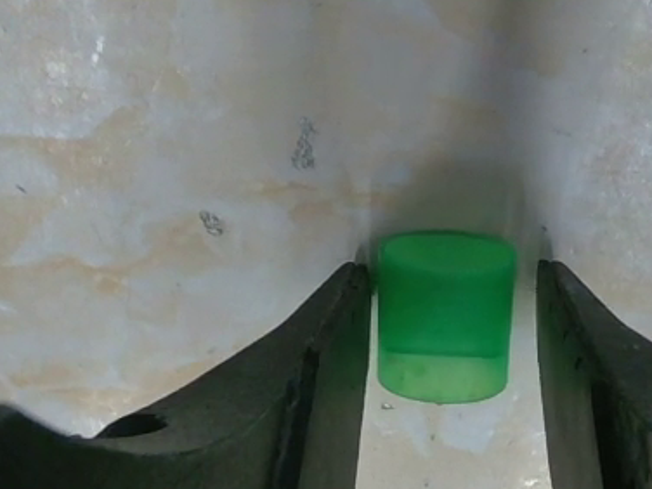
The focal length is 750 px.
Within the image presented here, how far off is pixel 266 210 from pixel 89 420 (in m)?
0.07

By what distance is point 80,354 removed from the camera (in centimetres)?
17.5

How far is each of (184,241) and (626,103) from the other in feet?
0.29

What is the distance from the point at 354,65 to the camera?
0.13m

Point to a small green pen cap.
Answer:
(446, 312)

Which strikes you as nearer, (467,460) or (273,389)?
(273,389)

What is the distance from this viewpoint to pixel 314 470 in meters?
0.09

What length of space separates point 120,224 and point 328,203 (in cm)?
4.2

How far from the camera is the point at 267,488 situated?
0.232ft

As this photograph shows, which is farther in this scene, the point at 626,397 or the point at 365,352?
the point at 365,352

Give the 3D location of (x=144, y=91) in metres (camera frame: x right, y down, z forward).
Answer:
(-0.032, -0.028, 0.140)

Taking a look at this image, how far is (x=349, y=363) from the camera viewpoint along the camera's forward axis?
11.7cm

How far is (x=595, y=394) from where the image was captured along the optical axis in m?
0.08

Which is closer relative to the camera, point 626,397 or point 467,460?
point 626,397

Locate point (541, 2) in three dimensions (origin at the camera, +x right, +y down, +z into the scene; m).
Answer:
(0.036, -0.041, 0.120)

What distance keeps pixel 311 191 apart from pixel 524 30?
50mm

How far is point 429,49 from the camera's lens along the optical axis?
0.13 metres

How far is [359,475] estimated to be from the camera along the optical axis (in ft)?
0.61
